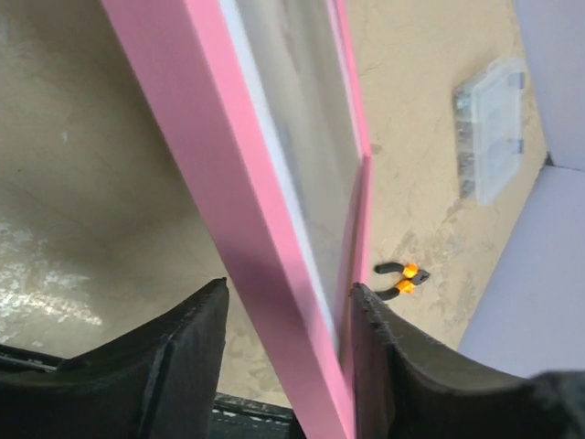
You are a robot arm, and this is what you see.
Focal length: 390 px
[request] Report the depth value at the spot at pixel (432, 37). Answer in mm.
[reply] 500 millimeters
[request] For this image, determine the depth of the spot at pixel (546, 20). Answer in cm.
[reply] 61.9 centimeters
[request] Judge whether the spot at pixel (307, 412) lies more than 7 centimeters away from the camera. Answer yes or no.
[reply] yes
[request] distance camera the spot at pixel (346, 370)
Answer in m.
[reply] 0.191 meters
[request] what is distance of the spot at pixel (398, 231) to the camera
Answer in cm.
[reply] 55.7 centimeters
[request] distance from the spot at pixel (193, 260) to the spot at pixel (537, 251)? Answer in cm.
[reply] 83.6 centimeters
